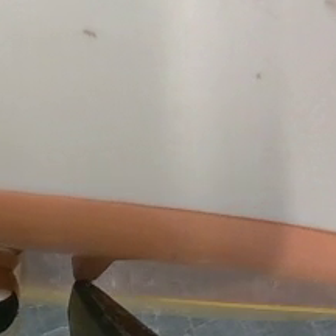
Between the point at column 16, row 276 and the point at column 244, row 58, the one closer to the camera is the point at column 244, row 58.
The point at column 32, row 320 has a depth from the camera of 333 millimeters.
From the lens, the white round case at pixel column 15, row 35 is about 101 millimeters away.
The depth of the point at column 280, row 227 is 111 millimeters.
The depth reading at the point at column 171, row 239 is 105 millimeters.
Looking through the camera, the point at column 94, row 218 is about 100 millimeters away.
